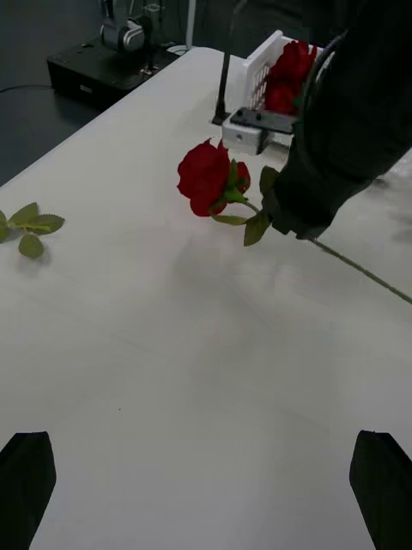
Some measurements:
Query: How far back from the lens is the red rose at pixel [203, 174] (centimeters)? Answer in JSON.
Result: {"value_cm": 38.3}
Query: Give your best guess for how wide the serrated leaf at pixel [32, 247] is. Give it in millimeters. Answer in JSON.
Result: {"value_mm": 27}
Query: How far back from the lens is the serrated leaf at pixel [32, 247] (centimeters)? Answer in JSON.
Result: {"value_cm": 41.1}
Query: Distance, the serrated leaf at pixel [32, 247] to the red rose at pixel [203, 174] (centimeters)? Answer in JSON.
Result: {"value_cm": 22.7}
